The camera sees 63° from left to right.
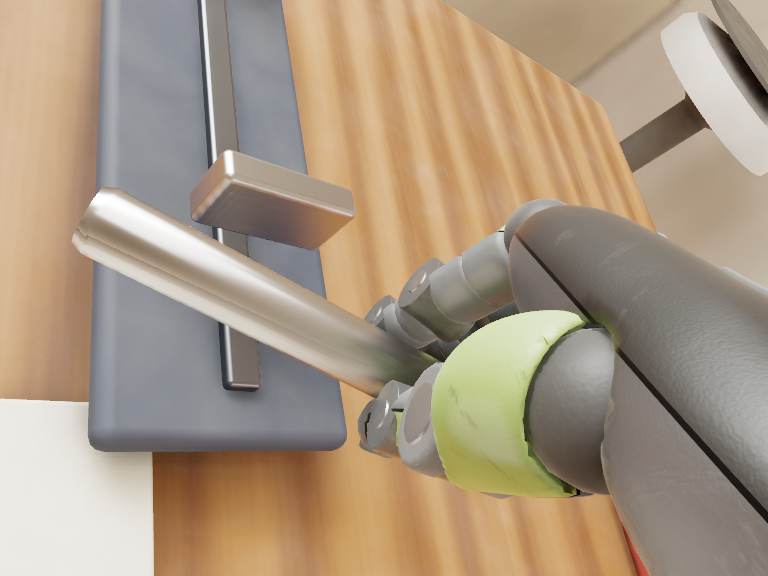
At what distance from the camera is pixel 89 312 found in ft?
0.78

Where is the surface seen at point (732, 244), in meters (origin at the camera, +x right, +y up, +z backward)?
(1.155, 0.144, -2.067)

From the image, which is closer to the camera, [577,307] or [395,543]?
[577,307]

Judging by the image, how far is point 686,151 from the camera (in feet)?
7.34

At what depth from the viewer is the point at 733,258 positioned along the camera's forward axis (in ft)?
6.75

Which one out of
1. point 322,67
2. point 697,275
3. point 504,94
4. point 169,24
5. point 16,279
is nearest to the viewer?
point 697,275

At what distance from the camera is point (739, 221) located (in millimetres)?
2062

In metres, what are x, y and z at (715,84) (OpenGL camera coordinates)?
(0.791, 0.486, -1.488)

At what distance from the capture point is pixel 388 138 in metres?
0.43

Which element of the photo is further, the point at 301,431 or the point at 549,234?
the point at 301,431

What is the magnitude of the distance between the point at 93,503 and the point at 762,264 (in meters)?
2.22

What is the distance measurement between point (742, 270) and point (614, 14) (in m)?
1.07

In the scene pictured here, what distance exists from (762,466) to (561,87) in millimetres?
719

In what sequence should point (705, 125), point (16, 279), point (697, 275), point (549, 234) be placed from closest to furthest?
point (697, 275)
point (549, 234)
point (16, 279)
point (705, 125)

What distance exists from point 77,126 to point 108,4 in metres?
0.06

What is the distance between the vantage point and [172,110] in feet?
0.88

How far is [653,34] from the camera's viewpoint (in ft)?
7.92

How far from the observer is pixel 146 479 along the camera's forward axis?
211mm

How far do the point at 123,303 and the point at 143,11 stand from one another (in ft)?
0.49

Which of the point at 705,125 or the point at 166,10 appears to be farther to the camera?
the point at 705,125

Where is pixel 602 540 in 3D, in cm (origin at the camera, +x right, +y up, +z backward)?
(13.4, -15.5, -38.2)

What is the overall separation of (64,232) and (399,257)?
189mm

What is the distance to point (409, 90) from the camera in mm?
479
